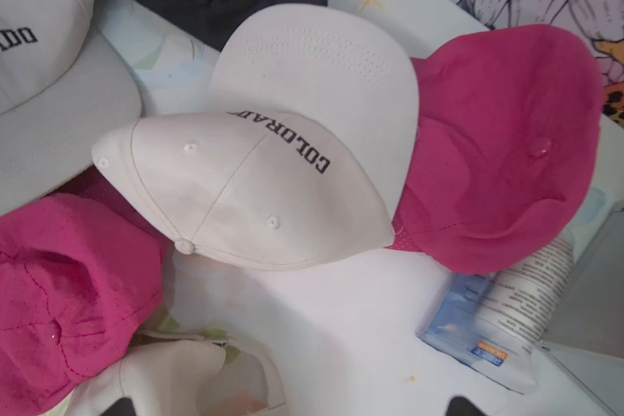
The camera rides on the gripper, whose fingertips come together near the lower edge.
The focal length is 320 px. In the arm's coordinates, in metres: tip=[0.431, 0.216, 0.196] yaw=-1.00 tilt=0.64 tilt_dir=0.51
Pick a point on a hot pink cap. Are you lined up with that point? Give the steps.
Hot pink cap: at (503, 163)
Going straight down, the gripper lands at: (283, 330)
Error right in the image ~ 0.164 m
Error up in the image ~ 0.120 m
Image right, in the arm's axes = (cos(yaw), sin(yaw)) = (cos(-1.00), sin(-1.00)) = (0.540, -0.841)
Image up, in the arm's axes = (-sin(yaw), cos(yaw)) = (0.841, 0.540)
Move = error right * image right + error up * image up = 0.164 * (0.540, -0.841) + 0.120 * (0.841, 0.540) = (0.189, -0.073) m
Target = tip + move = (0.431, 0.216) + (0.189, -0.073) = (0.620, 0.143) m
Length of the move = sqrt(0.189**2 + (-0.073)**2) = 0.203 m
Lined up (within 0.02 m)? 0.203 >= 0.02, so no
